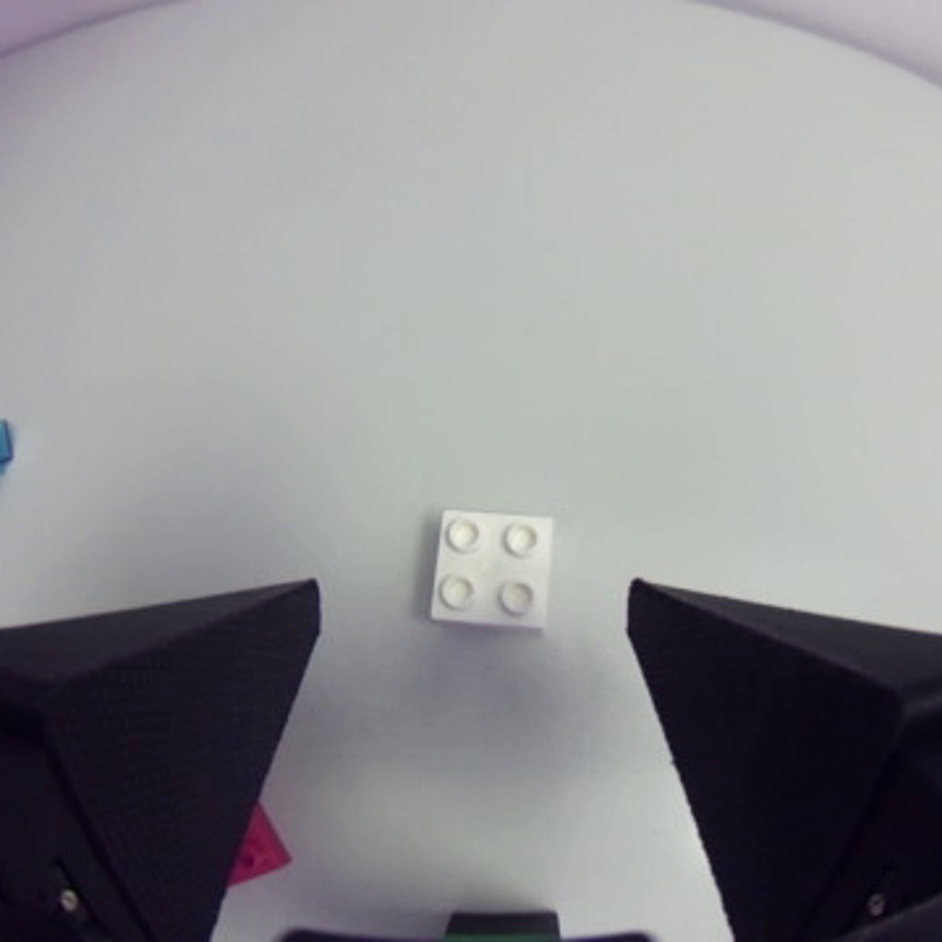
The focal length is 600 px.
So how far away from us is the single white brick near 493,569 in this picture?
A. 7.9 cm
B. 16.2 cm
B
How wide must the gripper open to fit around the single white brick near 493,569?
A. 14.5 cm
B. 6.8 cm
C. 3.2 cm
C
